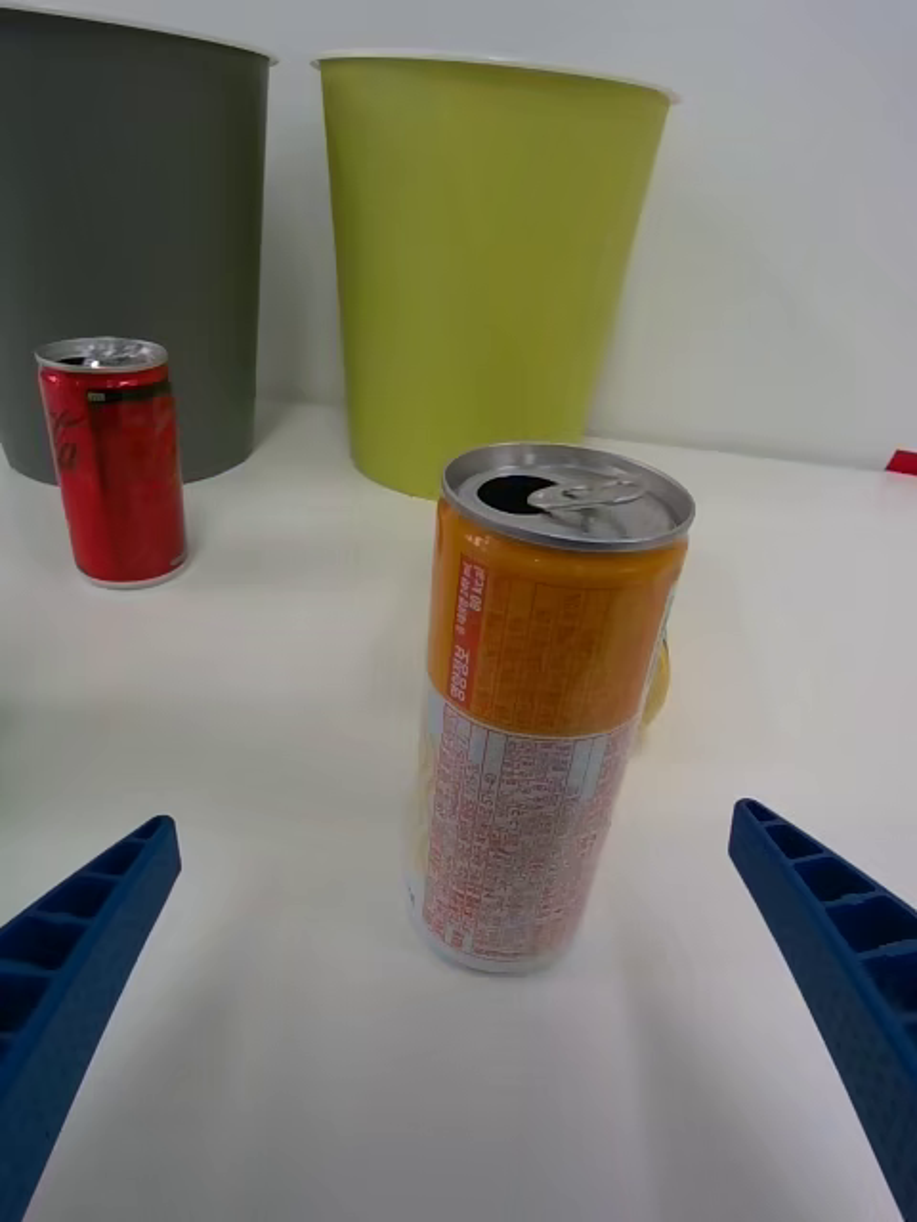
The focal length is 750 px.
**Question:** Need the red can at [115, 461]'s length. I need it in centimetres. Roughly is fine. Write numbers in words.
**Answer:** Eleven centimetres

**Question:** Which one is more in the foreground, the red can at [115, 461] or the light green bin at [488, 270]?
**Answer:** The red can

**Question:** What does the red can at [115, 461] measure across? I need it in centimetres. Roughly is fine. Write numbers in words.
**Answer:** Five centimetres

